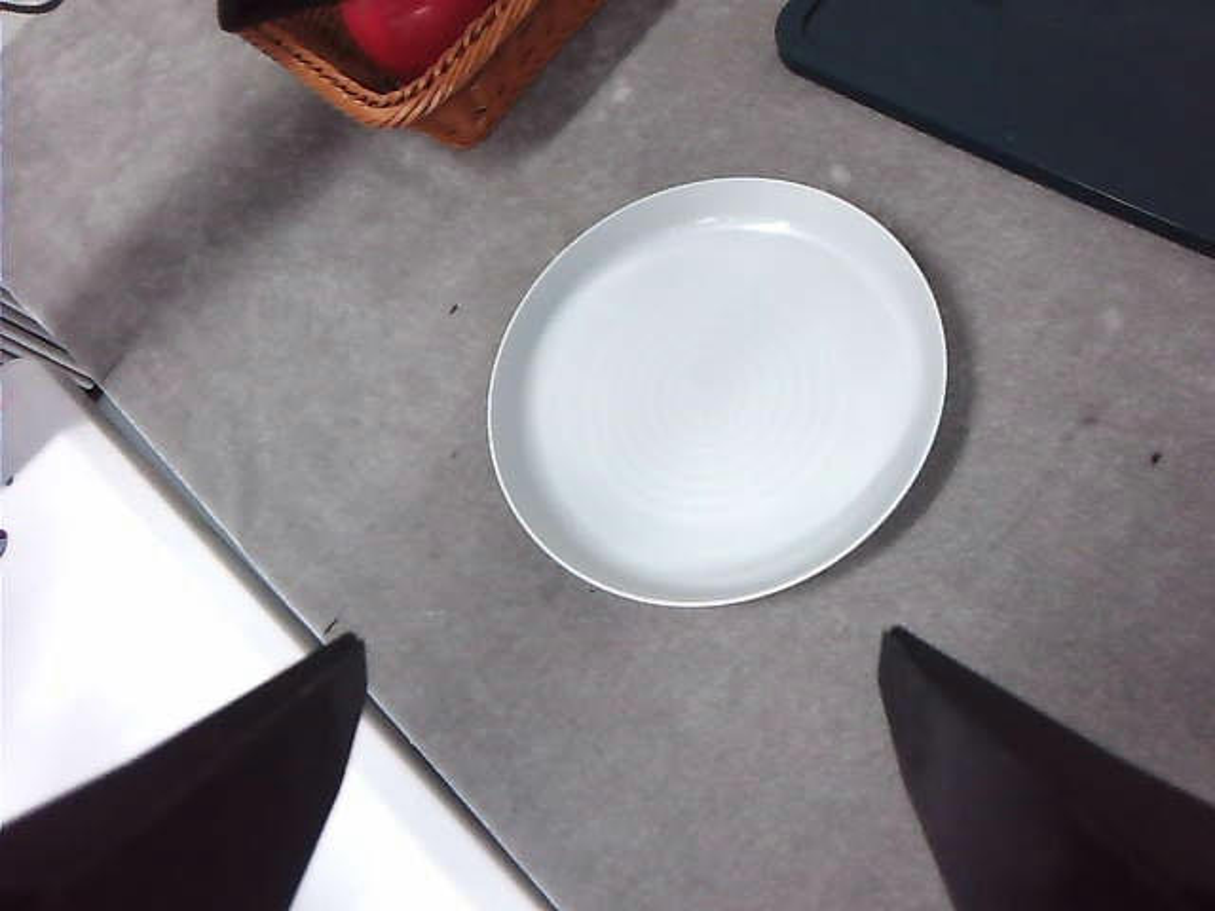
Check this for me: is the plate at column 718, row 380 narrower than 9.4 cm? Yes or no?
No.
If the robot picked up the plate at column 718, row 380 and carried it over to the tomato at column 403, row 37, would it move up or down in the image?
Up.
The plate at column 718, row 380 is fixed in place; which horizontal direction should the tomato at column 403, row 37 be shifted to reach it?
Right.
